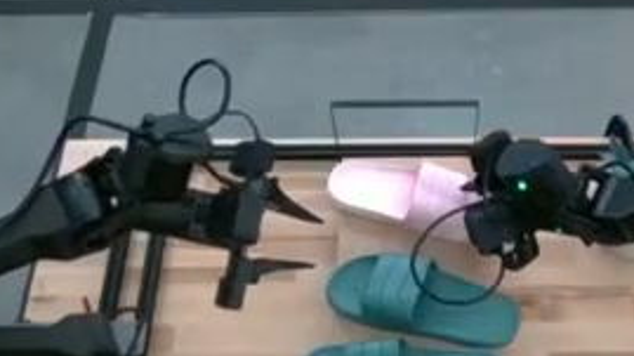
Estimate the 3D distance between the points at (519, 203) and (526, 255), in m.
0.108
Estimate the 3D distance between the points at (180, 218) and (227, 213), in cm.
6.0
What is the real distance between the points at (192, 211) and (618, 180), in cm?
47.0
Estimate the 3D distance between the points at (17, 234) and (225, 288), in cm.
20.0
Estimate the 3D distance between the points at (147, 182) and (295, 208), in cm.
16.8
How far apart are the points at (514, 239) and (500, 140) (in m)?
0.141
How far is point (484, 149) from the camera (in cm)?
94.2
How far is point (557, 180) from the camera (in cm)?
85.7
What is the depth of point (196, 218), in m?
0.777
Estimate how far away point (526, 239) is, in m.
1.013
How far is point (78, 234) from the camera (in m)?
0.711
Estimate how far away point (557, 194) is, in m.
0.872
